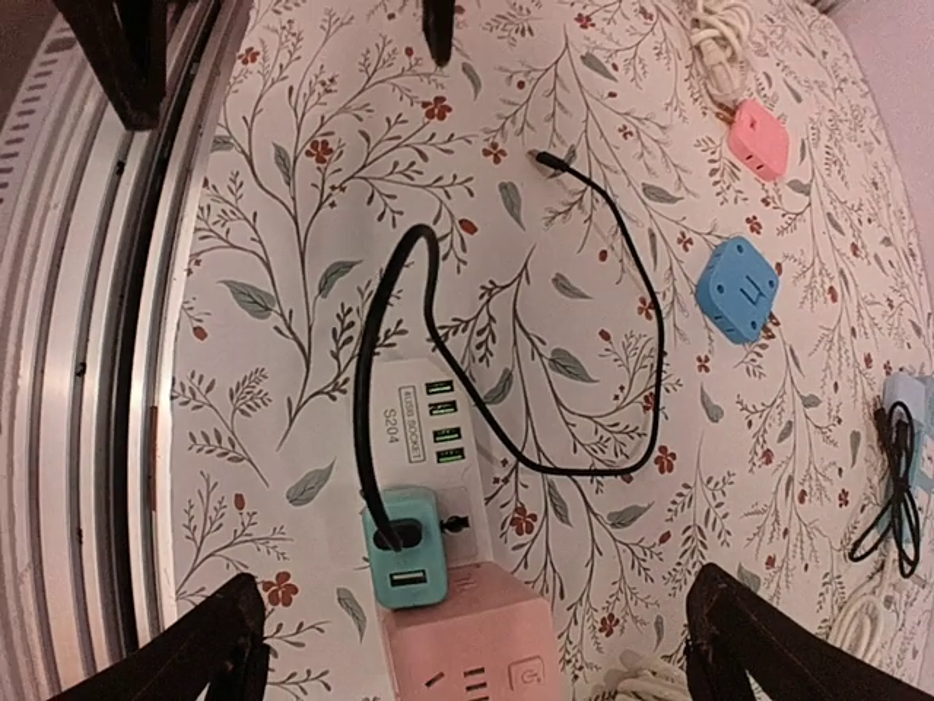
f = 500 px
To put the teal USB plug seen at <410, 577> at the blue cube adapter seen at <737, 285>, which way in the frame must it move? Answer with up or down. Up
The teal USB plug stays put; if you carried the blue cube adapter seen at <737, 285> there, would you move it right or left across the image? Left
To get to the teal USB plug, what vertical direction in the photo does the pink cube socket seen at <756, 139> need to move in? Down
State whether the pink cube socket appears to the left or right of the gripper in the photo. Right
